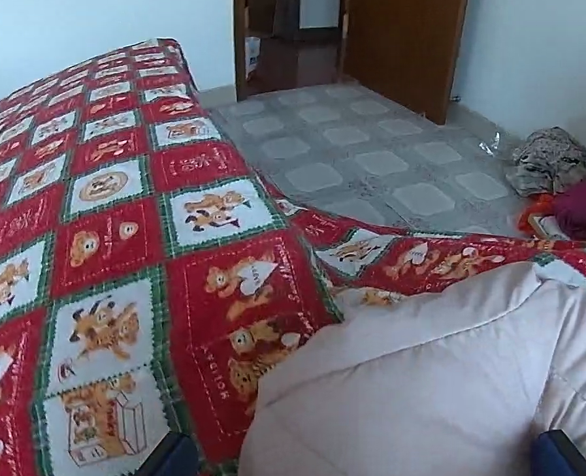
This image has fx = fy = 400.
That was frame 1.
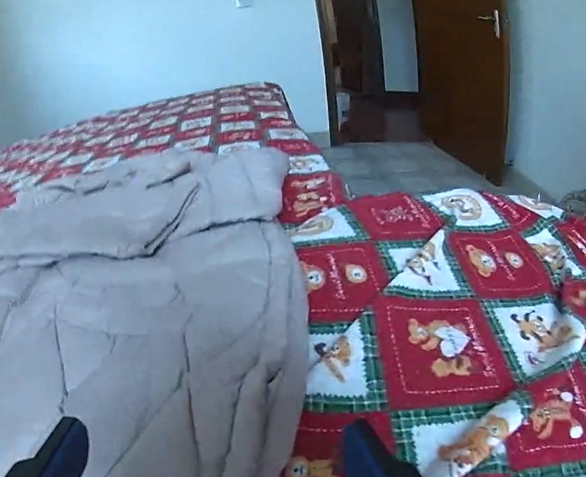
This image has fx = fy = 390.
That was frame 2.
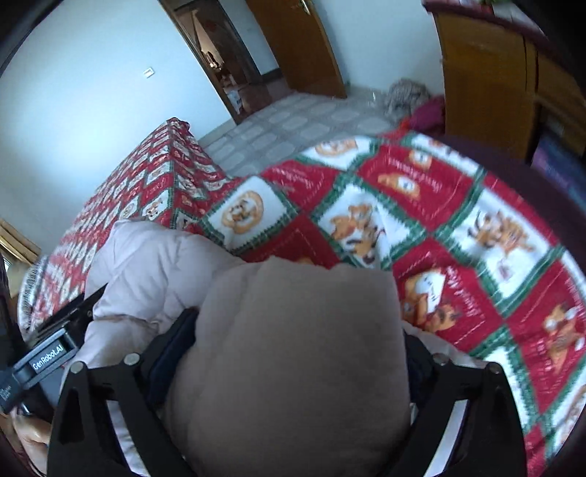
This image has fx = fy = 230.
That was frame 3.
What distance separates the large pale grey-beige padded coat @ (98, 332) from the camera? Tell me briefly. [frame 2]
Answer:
0.25m, roughly.
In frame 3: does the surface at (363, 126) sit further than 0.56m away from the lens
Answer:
yes
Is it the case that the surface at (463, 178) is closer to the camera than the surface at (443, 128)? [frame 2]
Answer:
yes
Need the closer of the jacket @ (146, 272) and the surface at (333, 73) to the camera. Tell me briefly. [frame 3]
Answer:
Going with the jacket @ (146, 272).
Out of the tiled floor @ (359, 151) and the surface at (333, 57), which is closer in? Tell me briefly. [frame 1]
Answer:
The tiled floor @ (359, 151) is in front.
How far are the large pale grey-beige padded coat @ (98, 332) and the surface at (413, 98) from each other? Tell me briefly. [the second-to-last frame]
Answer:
Estimated: 4.12m.
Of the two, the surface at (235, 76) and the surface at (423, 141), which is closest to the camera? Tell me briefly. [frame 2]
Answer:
Closer: the surface at (235, 76)
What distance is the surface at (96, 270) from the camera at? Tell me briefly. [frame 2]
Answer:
0.32m.
